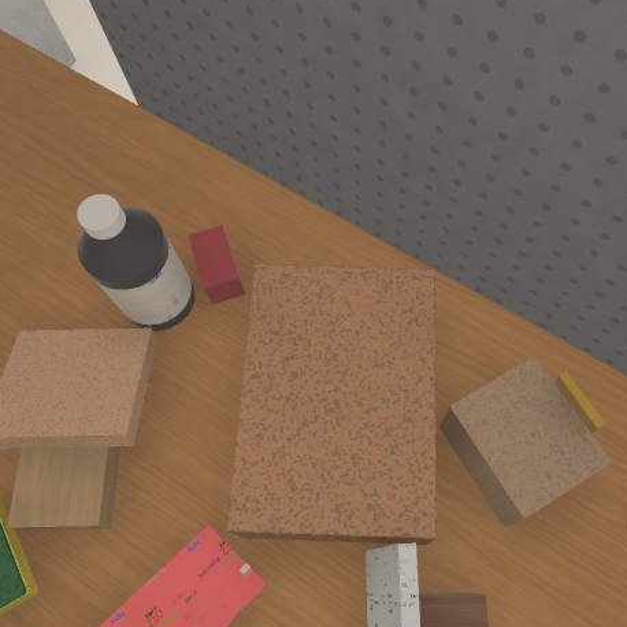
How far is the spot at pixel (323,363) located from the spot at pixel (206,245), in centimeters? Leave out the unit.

17.4

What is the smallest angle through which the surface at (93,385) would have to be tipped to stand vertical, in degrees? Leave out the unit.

73

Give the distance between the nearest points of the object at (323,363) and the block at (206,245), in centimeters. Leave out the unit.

2.3

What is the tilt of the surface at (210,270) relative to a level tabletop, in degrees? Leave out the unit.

0

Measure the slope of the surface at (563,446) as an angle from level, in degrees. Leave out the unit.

0

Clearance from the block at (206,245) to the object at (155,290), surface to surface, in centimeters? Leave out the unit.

1.1

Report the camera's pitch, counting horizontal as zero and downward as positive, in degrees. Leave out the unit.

66

